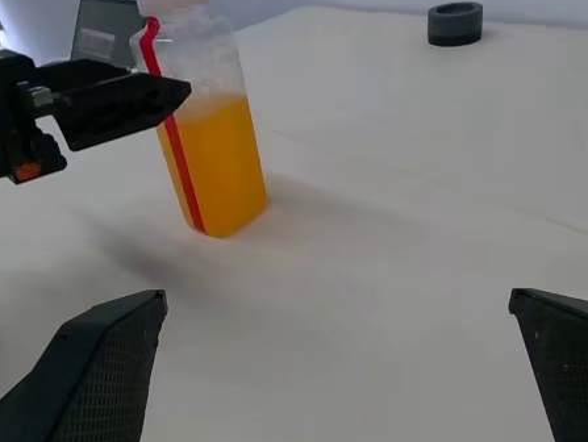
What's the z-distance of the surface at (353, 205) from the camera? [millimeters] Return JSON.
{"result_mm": 361}
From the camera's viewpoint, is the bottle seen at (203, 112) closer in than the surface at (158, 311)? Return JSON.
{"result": false}
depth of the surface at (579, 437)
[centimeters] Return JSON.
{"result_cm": 7.8}
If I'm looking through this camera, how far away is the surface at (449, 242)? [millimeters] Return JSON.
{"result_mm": 310}
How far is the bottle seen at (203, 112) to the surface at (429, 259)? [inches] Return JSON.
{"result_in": 6.3}
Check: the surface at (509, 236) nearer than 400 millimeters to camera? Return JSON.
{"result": true}
